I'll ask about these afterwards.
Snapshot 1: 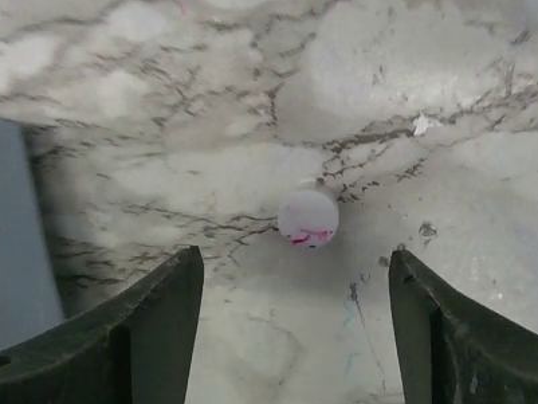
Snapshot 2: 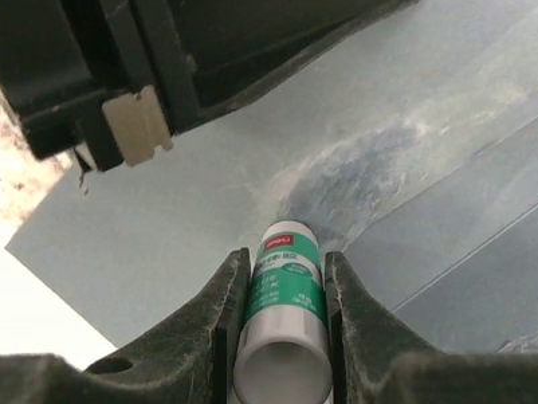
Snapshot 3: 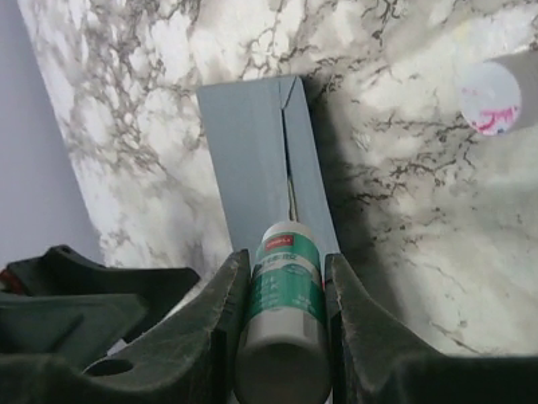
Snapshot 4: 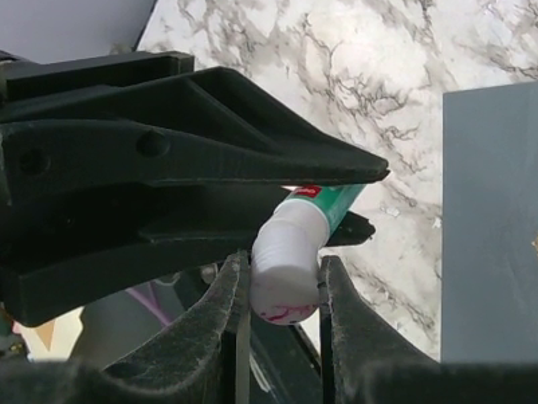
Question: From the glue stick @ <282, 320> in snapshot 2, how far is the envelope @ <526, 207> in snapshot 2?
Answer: Approx. 8.9 cm.

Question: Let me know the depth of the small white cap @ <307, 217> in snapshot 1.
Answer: Approx. 17.0 cm.

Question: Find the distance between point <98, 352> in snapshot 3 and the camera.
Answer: Approx. 30.8 cm.

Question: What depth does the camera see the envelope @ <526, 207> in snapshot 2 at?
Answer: Approx. 15.0 cm.

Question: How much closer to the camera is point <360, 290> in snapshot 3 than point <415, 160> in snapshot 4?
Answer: 30.4 cm.

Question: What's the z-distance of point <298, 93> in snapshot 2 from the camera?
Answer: Approx. 15.8 cm.

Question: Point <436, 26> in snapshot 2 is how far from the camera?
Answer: Approx. 14.0 cm.

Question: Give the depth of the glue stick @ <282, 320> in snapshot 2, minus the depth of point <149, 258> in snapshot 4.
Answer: -7.3 cm.

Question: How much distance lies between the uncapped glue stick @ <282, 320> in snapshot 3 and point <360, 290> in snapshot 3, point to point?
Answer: Approx. 1.8 cm.

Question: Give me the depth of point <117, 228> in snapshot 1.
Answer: Approx. 20.1 cm.

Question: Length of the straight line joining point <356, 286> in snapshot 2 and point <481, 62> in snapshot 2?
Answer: Approx. 7.4 cm.

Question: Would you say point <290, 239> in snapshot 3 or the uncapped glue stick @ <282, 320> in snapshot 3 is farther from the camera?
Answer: Point <290, 239> in snapshot 3.

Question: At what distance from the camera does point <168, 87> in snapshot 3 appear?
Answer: Approx. 36.7 cm.

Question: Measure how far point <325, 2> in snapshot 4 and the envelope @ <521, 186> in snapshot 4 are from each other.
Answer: Approx. 25.2 cm.

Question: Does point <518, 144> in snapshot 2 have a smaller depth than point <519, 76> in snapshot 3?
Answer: Nope.

